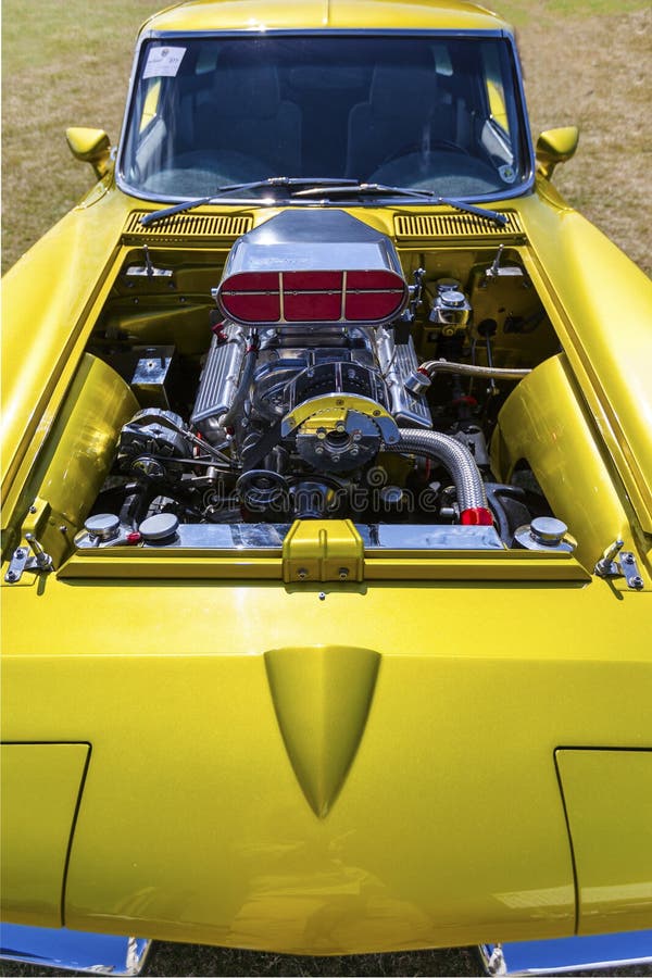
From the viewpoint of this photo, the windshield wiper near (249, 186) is two hundred seventy-six centimetres away.
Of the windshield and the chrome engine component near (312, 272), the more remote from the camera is the windshield.
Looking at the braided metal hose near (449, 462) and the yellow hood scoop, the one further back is the braided metal hose.
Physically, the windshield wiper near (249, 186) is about sixty-one centimetres in length.
